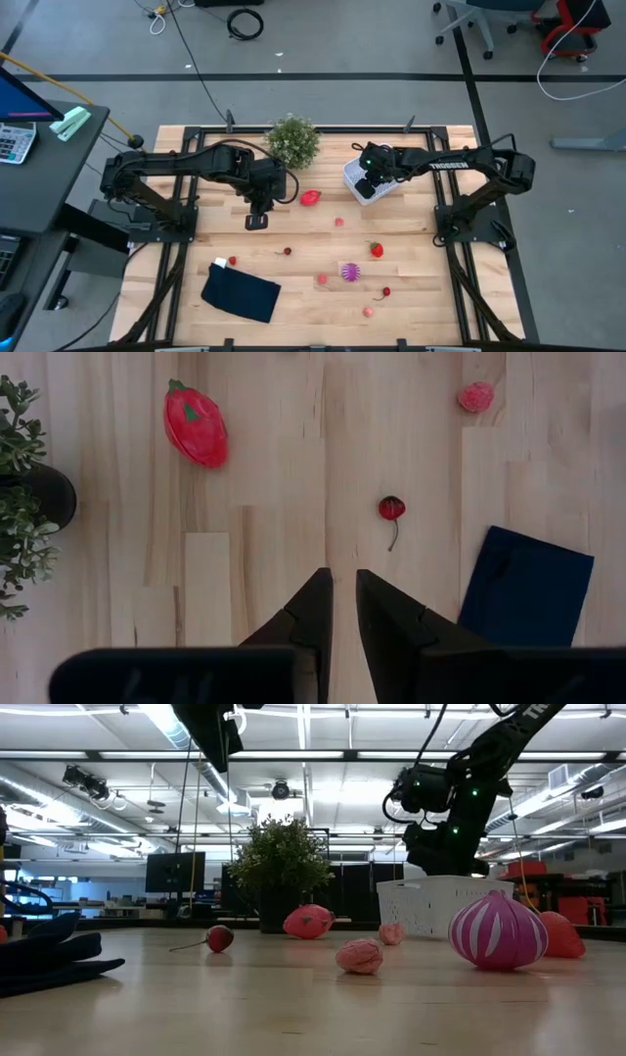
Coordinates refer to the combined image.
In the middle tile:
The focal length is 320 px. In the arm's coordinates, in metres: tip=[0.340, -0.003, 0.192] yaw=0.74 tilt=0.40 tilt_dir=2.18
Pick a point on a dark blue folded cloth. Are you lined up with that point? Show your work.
Dark blue folded cloth: at (527, 587)
Going straight down, the gripper lands at: (316, 559)
Offset right in the image ≈ 0.212 m
Offset up in the image ≈ -0.029 m
Image right, in the arm's axes = (cos(yaw), sin(yaw)) = (cos(0.74), sin(0.74)) = (0.738, 0.674)
Image up, in the arm's axes = (-sin(yaw), cos(yaw)) = (-0.674, 0.738)
Move = offset right · image right + offset up · image up = 0.212 · (0.738, 0.674) + (-0.029) · (-0.674, 0.738) = (0.176, 0.121) m
New position = tip + move = (0.340, -0.003) + (0.176, 0.121) = (0.516, 0.118) m
Distance to move = √(0.176² + 0.121²) = 0.214 m
Lined up (within 0.02 m)? 0.214 ≥ 0.02, so no
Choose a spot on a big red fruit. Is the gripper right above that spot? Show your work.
Big red fruit: at (197, 424)
Going straight down, the gripper lands at: (316, 559)
Offset right in the image ≈ -0.099 m
Offset up in the image ≈ 0.114 m
Image right, in the arm's axes = (cos(yaw), sin(yaw)) = (cos(0.74), sin(0.74)) = (0.738, 0.674)
Image up, in the arm's axes = (-sin(yaw), cos(yaw)) = (-0.674, 0.738)
Move = offset right · image right + offset up · image up = -0.099 · (0.738, 0.674) + 0.114 · (-0.674, 0.738) = (-0.150, 0.017) m
New position = tip + move = (0.340, -0.003) + (-0.150, 0.017) = (0.190, 0.014) m
Distance to move = √((-0.150)² + 0.017²) = 0.151 m
Lined up (within 0.02 m)? 0.151 ≥ 0.02, so no
